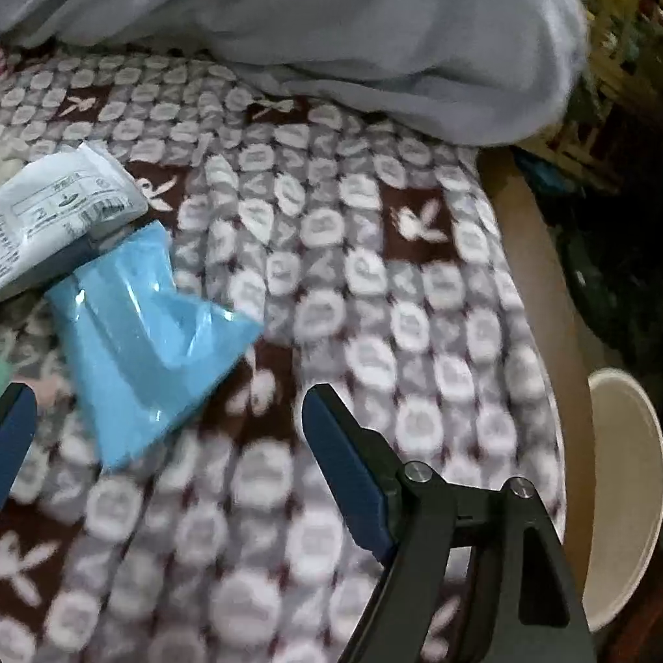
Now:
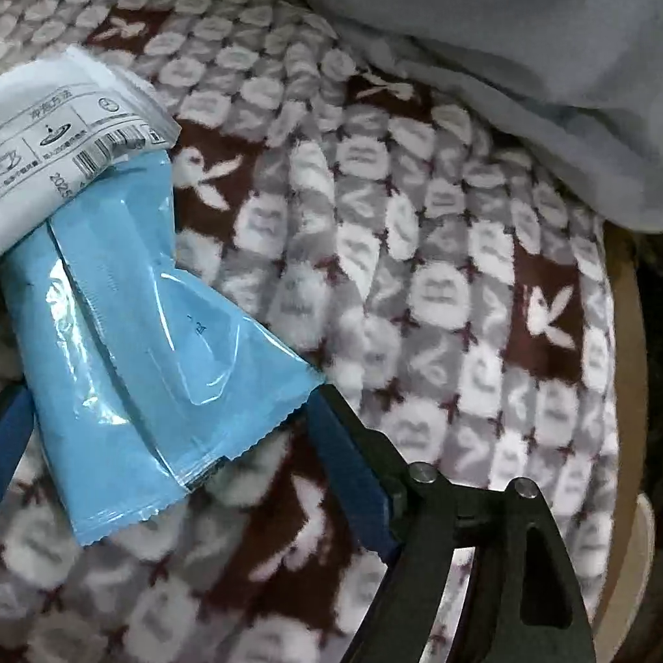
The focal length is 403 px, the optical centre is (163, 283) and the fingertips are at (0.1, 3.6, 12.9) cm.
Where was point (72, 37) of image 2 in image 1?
[43, 116]
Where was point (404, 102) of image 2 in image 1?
[286, 113]
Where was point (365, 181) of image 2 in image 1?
[259, 172]
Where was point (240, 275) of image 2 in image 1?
[185, 244]
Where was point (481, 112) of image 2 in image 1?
[345, 103]
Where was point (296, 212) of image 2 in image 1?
[211, 197]
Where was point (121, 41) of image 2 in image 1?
[80, 114]
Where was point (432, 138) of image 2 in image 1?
[306, 132]
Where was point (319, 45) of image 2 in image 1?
[221, 88]
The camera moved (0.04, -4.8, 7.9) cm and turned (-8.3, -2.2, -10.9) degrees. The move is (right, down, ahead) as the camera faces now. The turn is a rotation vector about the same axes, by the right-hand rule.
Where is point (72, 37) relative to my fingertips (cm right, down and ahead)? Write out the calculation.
Match in image 1: (43, 116)
Lens distortion: too large to triangulate
Depth ≈ 24.3 cm
Right of the camera ≈ -6.5 cm
Down from the camera ≈ -17.6 cm
From the fingertips = (right, down, depth) - fingertips = (-6.5, -17.6, 24.3) - (0.1, 3.6, 12.9) = (-6.6, -21.2, 11.4) cm
Would the fingertips close on that exact spot? no
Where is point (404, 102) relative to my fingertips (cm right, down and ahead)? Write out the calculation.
Match in image 1: (286, 113)
Lens distortion: too large to triangulate
Depth ≈ 17.1 cm
Right of the camera ≈ 12.9 cm
Down from the camera ≈ -9.7 cm
From the fingertips = (right, down, depth) - fingertips = (12.9, -9.7, 17.1) - (0.1, 3.6, 12.9) = (12.8, -13.3, 4.2) cm
Would the fingertips close on that exact spot? no
